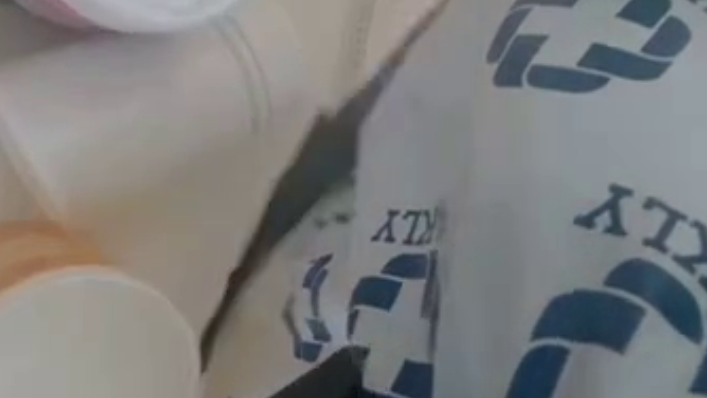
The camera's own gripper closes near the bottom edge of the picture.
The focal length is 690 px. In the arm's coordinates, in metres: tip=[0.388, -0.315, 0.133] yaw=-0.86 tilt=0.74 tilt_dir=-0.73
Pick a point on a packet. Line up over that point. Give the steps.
Packet: at (672, 382)
Where the gripper would land: (170, 249)
Error right in the image ~ -0.013 m, after correcting for the viewing angle (in raw pixels, the point is right of the landing spot)
Error up in the image ~ 0.018 m, after correcting for the viewing angle (in raw pixels, the point is below the landing spot)
Image right, in the arm's axes = (cos(yaw), sin(yaw)) = (cos(-0.86), sin(-0.86)) = (0.652, -0.758)
Image up, in the arm's axes = (-sin(yaw), cos(yaw)) = (0.758, 0.652)
Move = error right * image right + error up * image up = -0.013 * (0.652, -0.758) + 0.018 * (0.758, 0.652) = (0.005, 0.022) m
New position = tip + move = (0.388, -0.315) + (0.005, 0.022) = (0.393, -0.293) m
Length of the move = sqrt(0.005**2 + 0.022**2) = 0.023 m
Lined up before moving (within 0.02 m)? 0.023 >= 0.02, so no
